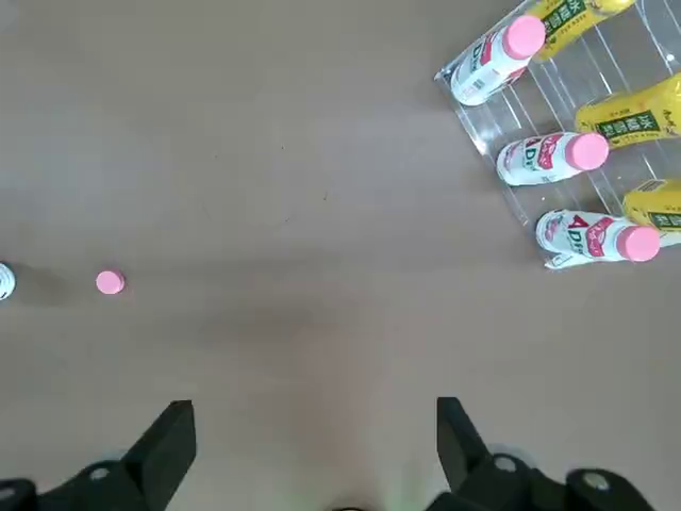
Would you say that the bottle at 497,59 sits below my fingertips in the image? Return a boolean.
false

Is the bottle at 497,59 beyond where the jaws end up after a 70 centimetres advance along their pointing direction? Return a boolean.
false

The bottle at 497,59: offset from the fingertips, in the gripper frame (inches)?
right by 7, up by 9, forward by 13

